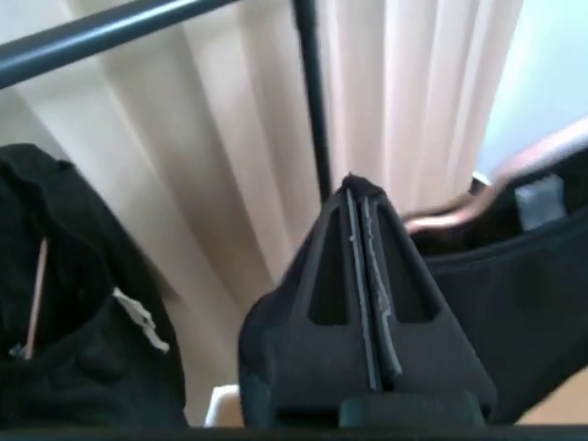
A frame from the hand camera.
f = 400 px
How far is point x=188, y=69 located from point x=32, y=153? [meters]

about 0.231 m

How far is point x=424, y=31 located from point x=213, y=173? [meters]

about 0.538 m

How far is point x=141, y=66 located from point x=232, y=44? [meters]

about 0.138 m

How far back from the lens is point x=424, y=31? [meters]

about 0.818 m

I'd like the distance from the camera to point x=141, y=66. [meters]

about 0.523 m

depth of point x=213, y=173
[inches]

about 27.6 in

